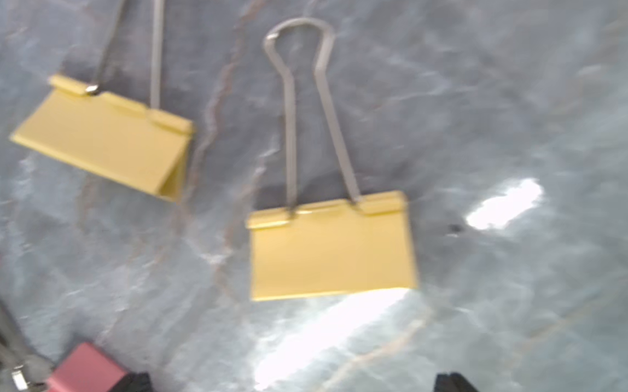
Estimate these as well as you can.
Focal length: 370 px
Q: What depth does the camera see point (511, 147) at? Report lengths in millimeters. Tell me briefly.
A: From the viewpoint of this photo, point (511, 147) is 116 mm away.
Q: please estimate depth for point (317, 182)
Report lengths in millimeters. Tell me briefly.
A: The distance from the camera to point (317, 182) is 124 mm.
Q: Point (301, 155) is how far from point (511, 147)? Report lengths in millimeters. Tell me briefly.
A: A string stretched from point (511, 147) to point (301, 155) would measure 64 mm.
